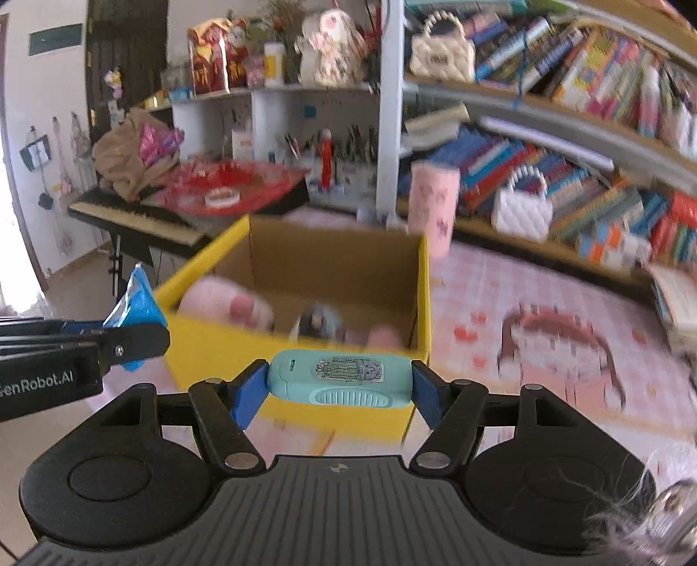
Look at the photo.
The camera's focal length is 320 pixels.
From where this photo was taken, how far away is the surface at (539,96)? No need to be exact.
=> About 19 in.
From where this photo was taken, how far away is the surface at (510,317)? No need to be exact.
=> About 17 in.
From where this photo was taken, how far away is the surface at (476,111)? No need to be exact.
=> About 24 in.
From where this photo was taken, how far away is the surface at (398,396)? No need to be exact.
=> About 5 in.
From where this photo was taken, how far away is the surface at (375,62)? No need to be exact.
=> About 24 in.
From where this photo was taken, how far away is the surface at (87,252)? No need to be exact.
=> About 80 in.
